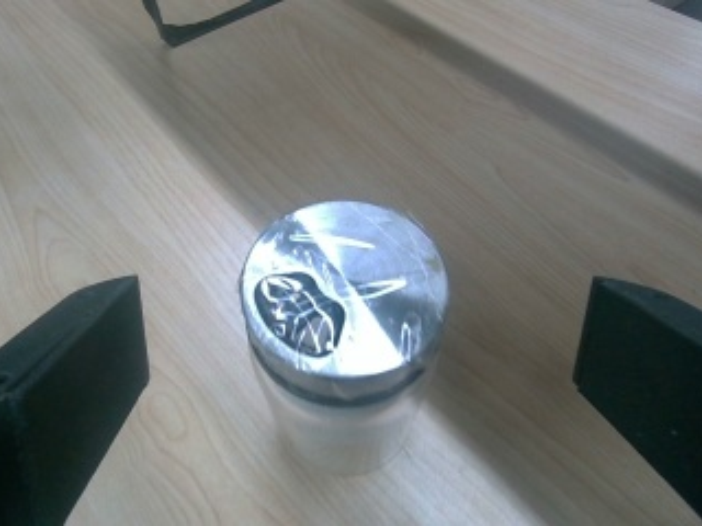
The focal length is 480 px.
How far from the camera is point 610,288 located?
0.086m

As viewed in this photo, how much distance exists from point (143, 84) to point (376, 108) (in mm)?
210

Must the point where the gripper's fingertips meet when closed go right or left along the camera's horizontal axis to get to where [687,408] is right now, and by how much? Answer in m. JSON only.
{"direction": "right", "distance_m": 0.048}

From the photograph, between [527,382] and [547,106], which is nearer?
[527,382]

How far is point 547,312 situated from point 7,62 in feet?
1.714

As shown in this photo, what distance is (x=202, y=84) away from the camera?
414 mm

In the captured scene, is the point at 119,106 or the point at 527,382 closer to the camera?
the point at 527,382

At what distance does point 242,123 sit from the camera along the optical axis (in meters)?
0.381

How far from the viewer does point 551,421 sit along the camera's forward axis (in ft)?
0.805

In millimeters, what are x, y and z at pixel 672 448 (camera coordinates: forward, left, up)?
(76, -49, -28)

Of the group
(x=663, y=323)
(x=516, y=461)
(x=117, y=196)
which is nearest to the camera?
(x=663, y=323)

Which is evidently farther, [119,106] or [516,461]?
[119,106]

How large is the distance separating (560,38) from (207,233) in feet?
1.206

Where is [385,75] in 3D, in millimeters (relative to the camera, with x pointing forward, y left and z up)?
(417, -29, 163)

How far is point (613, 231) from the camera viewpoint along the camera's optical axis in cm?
31.7

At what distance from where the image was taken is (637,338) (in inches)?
3.19

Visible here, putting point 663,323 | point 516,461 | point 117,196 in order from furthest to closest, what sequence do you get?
1. point 117,196
2. point 516,461
3. point 663,323

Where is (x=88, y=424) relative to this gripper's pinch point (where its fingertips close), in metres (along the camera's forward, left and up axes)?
(-0.041, 0.042, -0.019)

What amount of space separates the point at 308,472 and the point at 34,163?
317mm

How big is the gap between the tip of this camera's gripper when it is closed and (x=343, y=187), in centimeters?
23.5

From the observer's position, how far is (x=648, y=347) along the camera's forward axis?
0.259 feet

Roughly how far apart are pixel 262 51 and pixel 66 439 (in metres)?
0.441

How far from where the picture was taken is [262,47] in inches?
17.57

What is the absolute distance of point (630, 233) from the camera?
1.034ft

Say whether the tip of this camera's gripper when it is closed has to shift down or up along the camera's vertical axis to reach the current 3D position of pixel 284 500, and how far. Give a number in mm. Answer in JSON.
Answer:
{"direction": "down", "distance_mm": 105}

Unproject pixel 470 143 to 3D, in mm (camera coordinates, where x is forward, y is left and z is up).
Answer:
(365, -89, 90)

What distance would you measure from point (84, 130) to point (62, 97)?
58 millimetres
